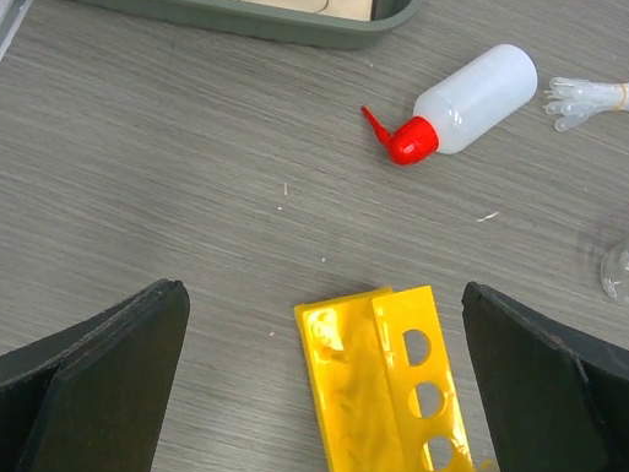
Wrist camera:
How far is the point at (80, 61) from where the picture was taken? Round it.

39 centimetres

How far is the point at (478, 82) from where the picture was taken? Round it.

40 centimetres

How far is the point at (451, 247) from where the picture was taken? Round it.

42 centimetres

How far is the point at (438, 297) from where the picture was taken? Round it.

41 centimetres

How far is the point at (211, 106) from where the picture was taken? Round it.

41 centimetres

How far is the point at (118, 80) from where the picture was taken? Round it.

40 centimetres

